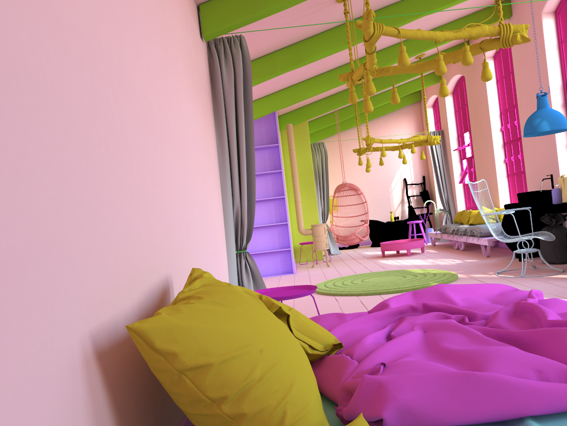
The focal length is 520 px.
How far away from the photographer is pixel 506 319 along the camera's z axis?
248 centimetres

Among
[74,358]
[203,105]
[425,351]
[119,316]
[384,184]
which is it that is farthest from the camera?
[384,184]

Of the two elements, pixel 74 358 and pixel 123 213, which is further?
pixel 123 213

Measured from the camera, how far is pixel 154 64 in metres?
2.76

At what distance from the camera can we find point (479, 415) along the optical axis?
174 cm

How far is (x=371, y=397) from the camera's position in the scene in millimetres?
1802

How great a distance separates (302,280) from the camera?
27.3 ft

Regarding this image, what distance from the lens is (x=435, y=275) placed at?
6907mm

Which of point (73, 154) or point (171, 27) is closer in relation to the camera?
point (73, 154)

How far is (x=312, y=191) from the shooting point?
11.6 metres

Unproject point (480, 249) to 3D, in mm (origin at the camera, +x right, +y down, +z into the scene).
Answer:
(3787, 693, 10087)

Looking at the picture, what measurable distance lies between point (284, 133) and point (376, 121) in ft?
13.8

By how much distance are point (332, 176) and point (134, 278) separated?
1300cm

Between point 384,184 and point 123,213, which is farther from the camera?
point 384,184

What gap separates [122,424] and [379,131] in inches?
543

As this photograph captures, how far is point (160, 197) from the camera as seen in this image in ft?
8.42

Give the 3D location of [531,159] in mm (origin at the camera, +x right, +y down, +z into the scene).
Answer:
(3957, -849, 8396)

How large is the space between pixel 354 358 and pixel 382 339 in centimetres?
34

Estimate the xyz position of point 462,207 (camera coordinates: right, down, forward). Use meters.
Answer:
(4.25, -0.13, 12.49)

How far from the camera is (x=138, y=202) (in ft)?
7.19

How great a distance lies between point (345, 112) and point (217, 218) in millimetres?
8859

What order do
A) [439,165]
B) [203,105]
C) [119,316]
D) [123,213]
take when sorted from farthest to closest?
[439,165], [203,105], [123,213], [119,316]

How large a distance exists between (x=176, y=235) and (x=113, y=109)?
37.4 inches
